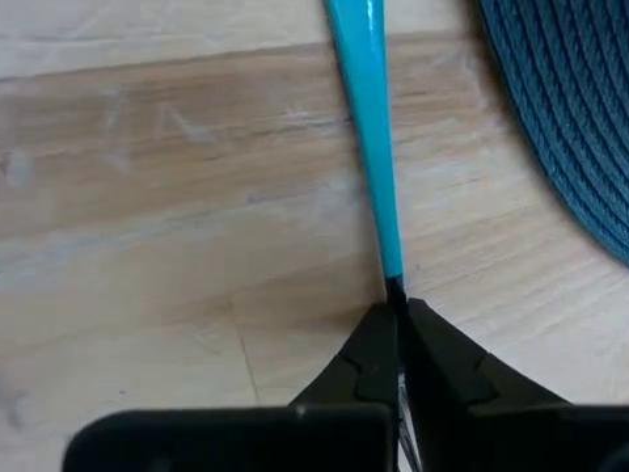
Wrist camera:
depth of the surface at <385, 165> = 8.6 centimeters
the surface at <29, 28> camera distance = 6.5 centimeters
camera-to-surface at <224, 228> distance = 8.1 centimeters
